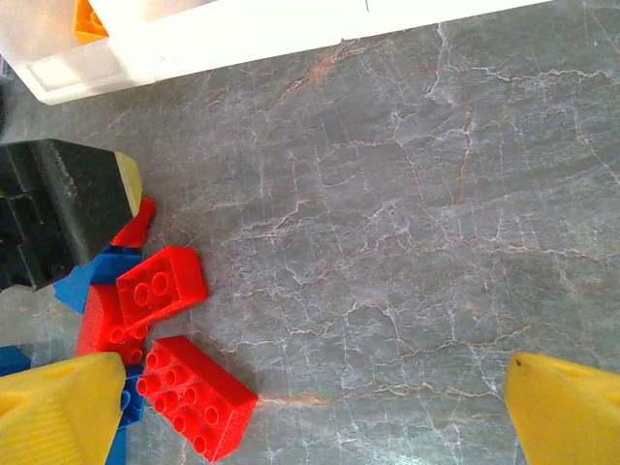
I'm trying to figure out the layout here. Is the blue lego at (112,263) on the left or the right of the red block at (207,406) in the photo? left
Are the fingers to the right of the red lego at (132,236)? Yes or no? yes
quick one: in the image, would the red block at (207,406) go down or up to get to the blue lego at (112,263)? up
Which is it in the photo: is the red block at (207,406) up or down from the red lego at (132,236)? down
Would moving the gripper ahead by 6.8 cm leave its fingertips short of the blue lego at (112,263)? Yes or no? yes
